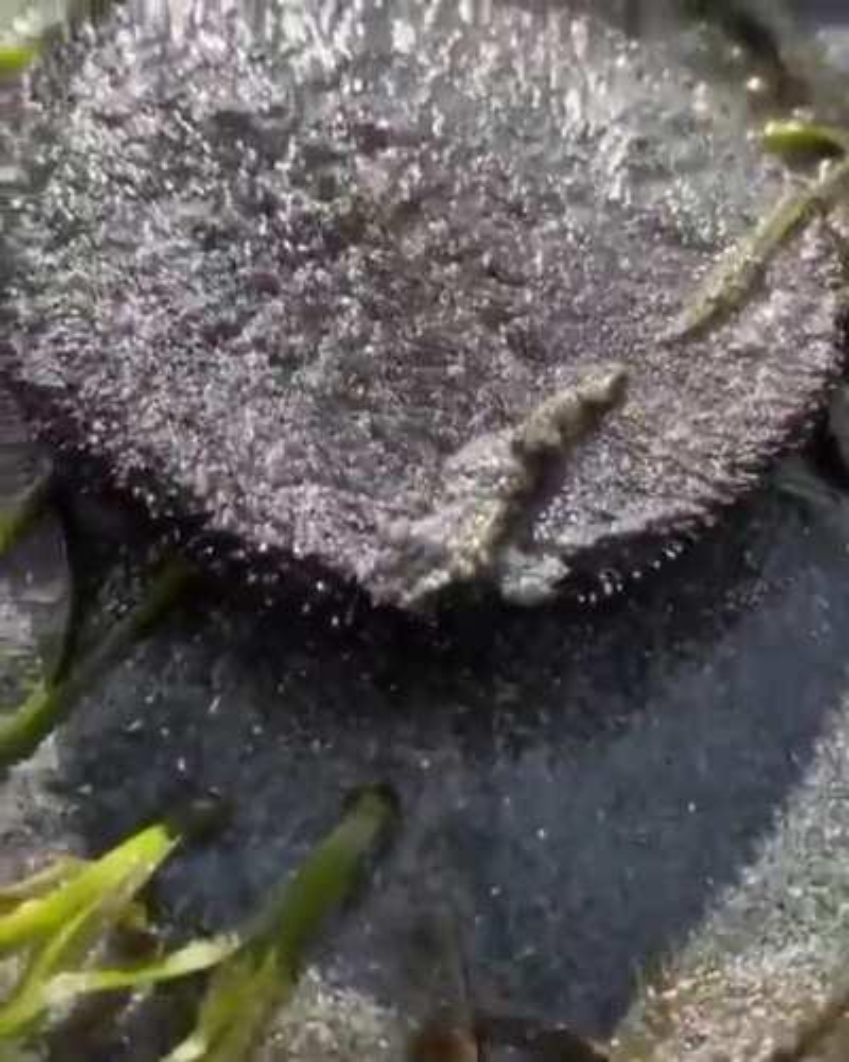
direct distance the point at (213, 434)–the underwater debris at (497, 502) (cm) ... 2.7
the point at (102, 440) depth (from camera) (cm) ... 31.3
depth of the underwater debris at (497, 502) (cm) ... 30.5
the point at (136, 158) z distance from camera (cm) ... 32.5
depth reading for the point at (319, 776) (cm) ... 32.0
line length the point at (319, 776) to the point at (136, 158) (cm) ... 5.9
